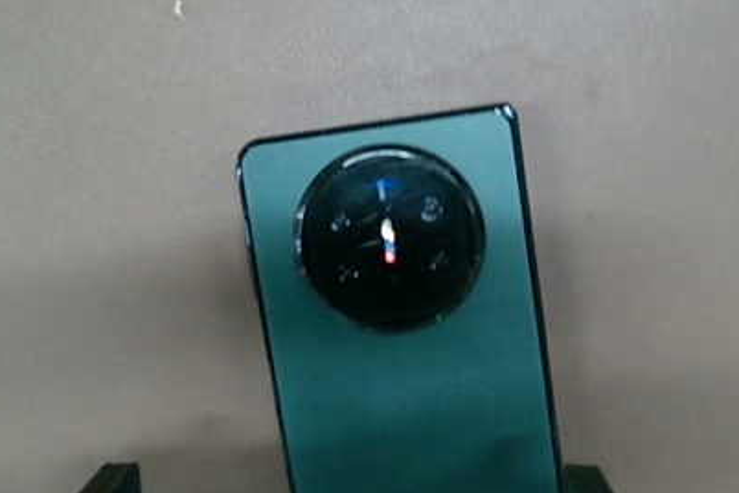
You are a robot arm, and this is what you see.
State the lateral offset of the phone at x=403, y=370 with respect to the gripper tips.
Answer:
Right 1.2 centimetres.
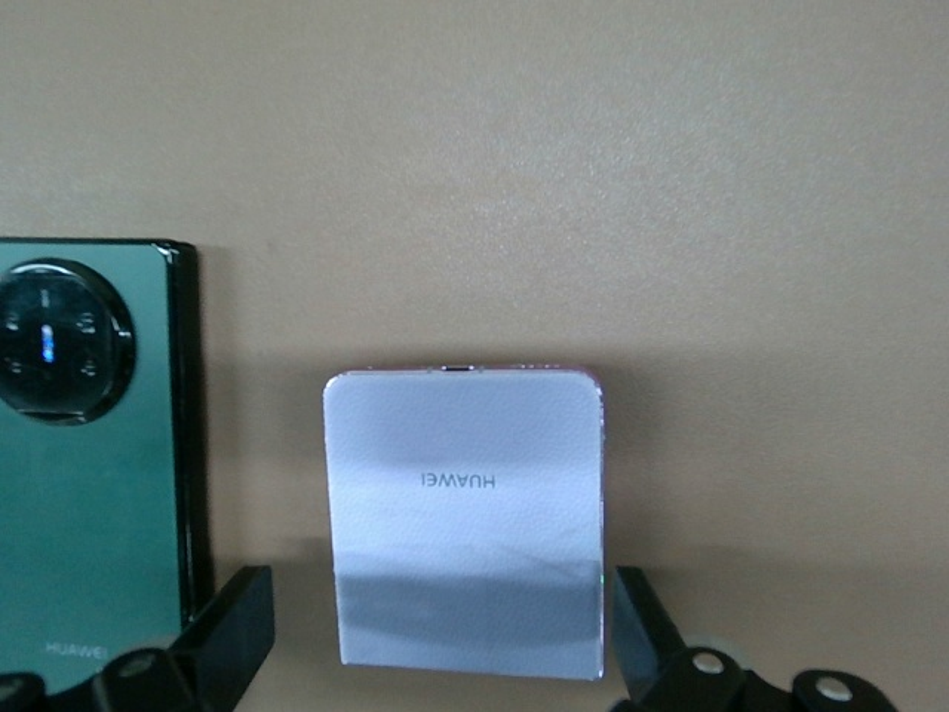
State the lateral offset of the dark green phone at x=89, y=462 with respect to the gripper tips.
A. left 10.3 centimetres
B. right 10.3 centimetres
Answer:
A
